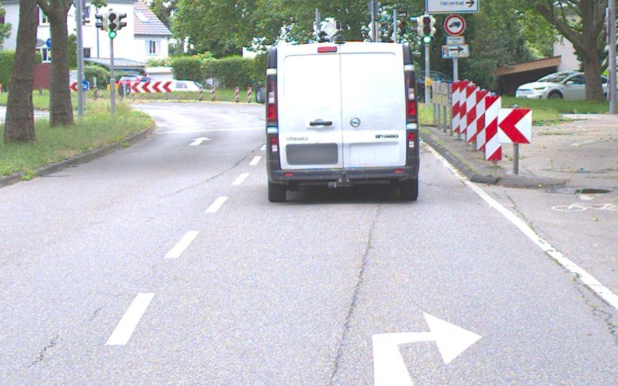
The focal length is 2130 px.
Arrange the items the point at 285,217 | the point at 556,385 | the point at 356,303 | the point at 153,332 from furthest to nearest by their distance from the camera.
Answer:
the point at 285,217 → the point at 356,303 → the point at 153,332 → the point at 556,385

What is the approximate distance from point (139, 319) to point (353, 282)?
268cm

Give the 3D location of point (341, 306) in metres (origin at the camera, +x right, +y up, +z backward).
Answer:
(0.22, -0.76, -14.32)

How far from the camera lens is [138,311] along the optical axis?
46.3ft

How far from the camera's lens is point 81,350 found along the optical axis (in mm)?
12241

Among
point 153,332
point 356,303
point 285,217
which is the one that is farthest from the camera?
point 285,217

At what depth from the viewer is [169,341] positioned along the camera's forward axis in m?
12.6

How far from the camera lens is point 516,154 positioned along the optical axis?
3278 centimetres

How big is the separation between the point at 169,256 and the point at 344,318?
4.84 m

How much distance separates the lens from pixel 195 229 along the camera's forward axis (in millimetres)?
21508

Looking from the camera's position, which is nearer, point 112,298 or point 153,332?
point 153,332

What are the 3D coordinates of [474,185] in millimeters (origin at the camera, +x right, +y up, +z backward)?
(2224, 101, -28571)

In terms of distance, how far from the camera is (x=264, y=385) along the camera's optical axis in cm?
1070

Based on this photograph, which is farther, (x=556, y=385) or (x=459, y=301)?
(x=459, y=301)

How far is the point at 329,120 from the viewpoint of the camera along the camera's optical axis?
24.8m

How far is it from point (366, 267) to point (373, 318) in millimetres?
3364

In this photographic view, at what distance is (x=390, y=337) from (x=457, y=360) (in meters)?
1.12

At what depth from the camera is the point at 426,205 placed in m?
24.9

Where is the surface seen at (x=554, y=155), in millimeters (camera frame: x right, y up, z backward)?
(4307, 648, -37268)

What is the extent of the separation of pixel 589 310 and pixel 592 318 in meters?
0.41

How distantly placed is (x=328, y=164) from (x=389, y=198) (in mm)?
1557

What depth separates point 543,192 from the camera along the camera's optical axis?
2731cm
